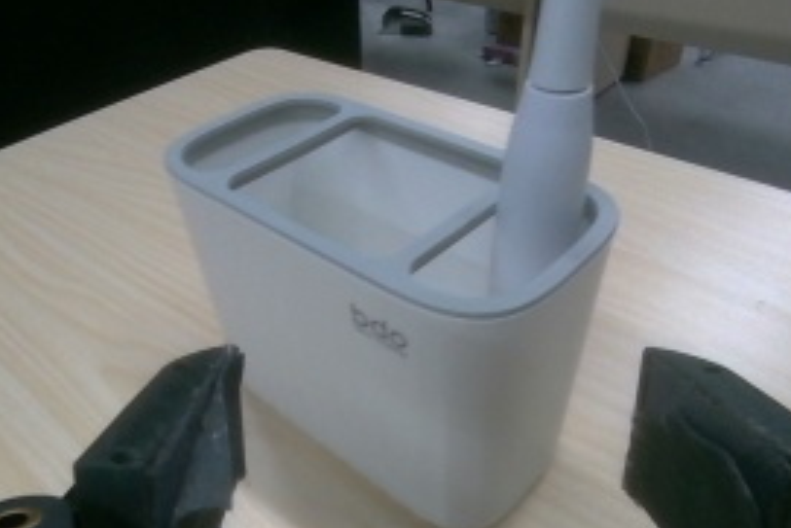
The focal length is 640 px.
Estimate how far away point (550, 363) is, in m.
0.184
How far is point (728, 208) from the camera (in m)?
0.378
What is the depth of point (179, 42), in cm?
107.0
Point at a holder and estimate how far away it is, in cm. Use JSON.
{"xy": [389, 328], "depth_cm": 17.0}
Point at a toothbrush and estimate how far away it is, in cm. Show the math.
Location: (541, 156)
Endpoints: (508, 139), (592, 150)
Apparent span = √((592 − 508)² + (150 − 139)²) = 85 px
Physical span ≈ 2.1 cm
Depth = focal length × physical span ÷ apparent span = 640 × 2.1 ÷ 85 = 15.8 cm
